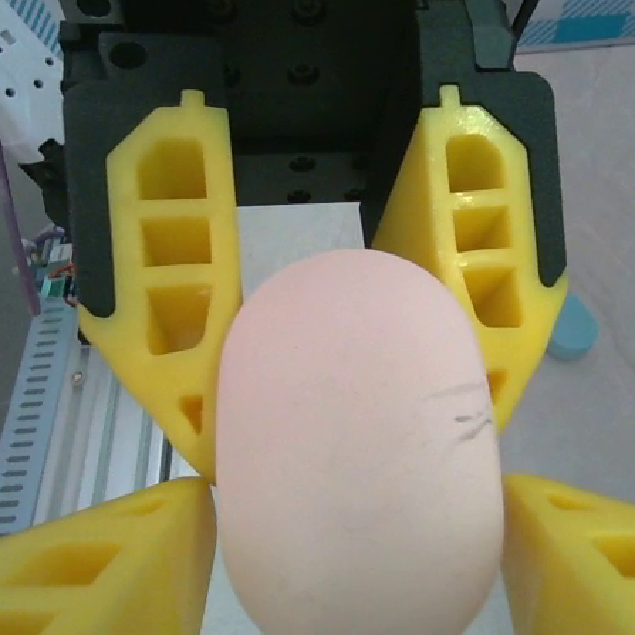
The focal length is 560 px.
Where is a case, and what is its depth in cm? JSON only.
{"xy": [353, 422], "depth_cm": 7.6}
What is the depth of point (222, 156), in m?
0.09
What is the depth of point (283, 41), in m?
0.11
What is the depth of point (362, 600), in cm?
7.1
